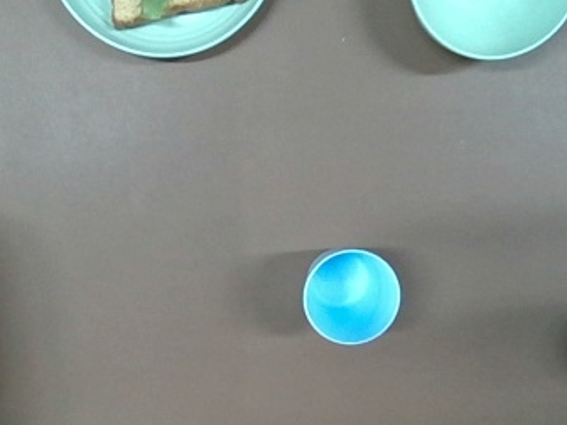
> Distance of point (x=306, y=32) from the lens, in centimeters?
roughly 58.8 cm
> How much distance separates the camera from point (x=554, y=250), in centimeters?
roughly 61.3 cm
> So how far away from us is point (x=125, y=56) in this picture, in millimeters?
roughly 582 mm
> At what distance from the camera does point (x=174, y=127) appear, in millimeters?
roughly 589 mm
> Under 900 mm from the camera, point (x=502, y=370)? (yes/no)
yes
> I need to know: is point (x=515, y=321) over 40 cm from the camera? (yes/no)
yes
